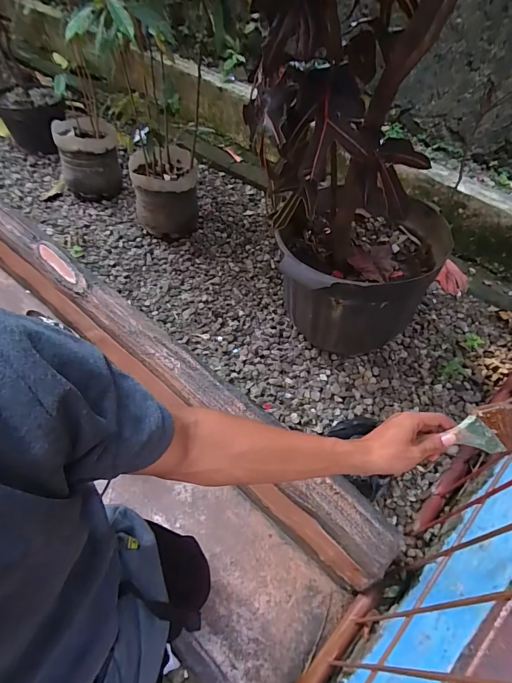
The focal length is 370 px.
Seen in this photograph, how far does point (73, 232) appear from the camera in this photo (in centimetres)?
149.4

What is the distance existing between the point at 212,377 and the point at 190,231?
2.438 ft

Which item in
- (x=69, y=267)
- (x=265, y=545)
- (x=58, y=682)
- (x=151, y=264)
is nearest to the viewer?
(x=58, y=682)

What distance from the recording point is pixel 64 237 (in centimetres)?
146.8

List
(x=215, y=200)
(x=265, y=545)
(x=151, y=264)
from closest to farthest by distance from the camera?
(x=265, y=545)
(x=151, y=264)
(x=215, y=200)

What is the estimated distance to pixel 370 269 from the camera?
101.1 cm

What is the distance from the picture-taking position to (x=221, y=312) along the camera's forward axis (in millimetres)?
1298

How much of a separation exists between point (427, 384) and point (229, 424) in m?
0.859

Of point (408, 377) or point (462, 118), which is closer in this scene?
point (408, 377)

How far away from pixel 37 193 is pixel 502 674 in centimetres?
221.4

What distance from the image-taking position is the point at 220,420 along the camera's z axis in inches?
17.65

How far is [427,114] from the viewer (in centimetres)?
156.2

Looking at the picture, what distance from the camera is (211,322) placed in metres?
1.265

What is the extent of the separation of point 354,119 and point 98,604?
30.41 inches

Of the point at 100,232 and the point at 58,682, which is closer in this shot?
the point at 58,682

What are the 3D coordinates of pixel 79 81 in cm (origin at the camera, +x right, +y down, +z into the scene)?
(-98.3, -145.1, 207.3)

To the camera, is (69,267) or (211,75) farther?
(211,75)

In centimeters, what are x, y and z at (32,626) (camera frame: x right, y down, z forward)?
(-14.8, 18.9, 24.7)

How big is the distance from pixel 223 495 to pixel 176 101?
6.722 feet

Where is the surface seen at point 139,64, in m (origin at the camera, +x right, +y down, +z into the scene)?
(-0.418, -0.992, 1.329)

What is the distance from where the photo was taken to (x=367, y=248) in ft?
3.477

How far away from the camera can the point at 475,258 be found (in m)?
1.482

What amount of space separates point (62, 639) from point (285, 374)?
883mm
